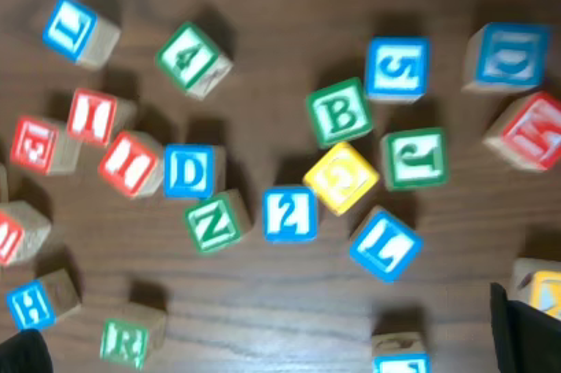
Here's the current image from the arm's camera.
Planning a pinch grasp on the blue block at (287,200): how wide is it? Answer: I'd put it at 1.2 inches.
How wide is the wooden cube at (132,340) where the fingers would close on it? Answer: Around 1.5 inches, I'd say.
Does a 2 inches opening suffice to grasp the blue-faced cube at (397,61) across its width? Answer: yes
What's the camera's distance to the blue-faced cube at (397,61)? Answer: Its depth is about 9.3 inches.
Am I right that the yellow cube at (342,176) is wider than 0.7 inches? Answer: yes
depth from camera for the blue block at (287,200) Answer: Looks like 10.0 inches.
